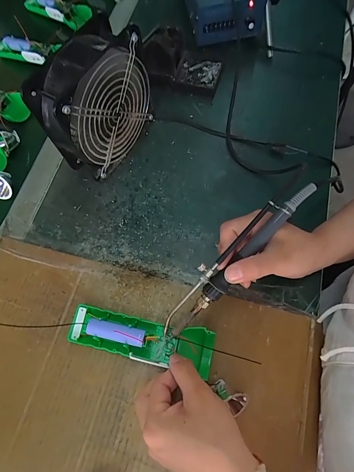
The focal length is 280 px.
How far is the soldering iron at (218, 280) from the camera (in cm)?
27.1
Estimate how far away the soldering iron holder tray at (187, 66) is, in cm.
41.8
